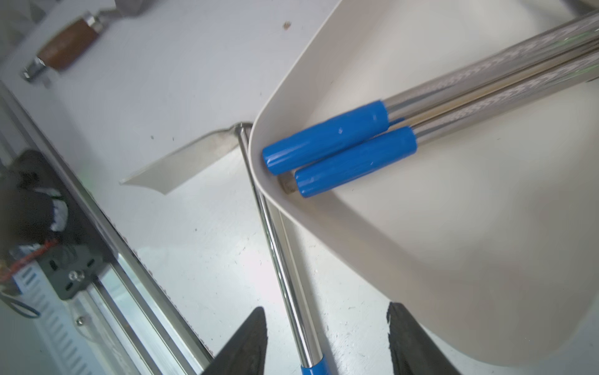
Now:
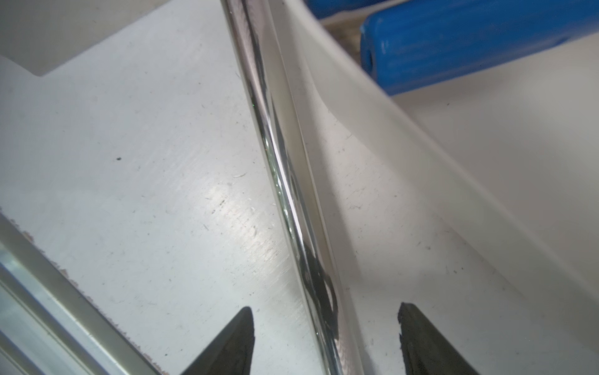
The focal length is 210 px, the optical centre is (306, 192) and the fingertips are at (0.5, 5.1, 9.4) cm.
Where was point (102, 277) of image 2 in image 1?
[182, 293]
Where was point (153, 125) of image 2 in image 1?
[213, 212]
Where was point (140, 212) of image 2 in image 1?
[204, 256]
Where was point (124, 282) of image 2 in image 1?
[193, 296]
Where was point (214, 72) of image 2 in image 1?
[241, 185]
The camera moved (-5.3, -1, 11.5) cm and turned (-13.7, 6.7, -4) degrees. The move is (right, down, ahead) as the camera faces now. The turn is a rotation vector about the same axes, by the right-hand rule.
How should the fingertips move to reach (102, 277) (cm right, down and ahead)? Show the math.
Same point in image 1: (182, 293)
Lens distortion: small
Corrected for the turn = (182, 293) rotated by (13.7, -6.7, 4) degrees = (153, 232)
Disparity in x = 153 - 102 = 51 px
Pixels from centre = 153 - 306 = -153 px
Depth = (focal length × move right - pixels from centre × move ahead) / disparity = (210 × (-5.3) - (-153) × 11.5) / 51 = (-1113 - (-1759.5)) / 51 = 646.5 / 51 = 12.7 cm
Right of the camera ≈ -12.5 cm
Down from the camera ≈ 4.8 cm
Offset = (right, down, depth) - fingertips = (-12.5, 4.8, 12.7) - (0.5, 5.1, 9.4) = (-13.0, -0.3, 3.3) cm
Would the fingertips close on that exact spot? no
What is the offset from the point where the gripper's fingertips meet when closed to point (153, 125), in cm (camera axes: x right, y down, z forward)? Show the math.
Same point in image 1: (213, 212)
Lens distortion: small, but non-square pixels can throw off triangulation
Depth by eye ≈ 12.4 cm
Right of the camera ≈ -9.1 cm
Down from the camera ≈ -3.7 cm
Offset = (right, down, depth) - fingertips = (-9.1, -3.7, 12.4) - (0.5, 5.1, 9.4) = (-9.6, -8.8, 3.0) cm
Would the fingertips close on that exact spot? no
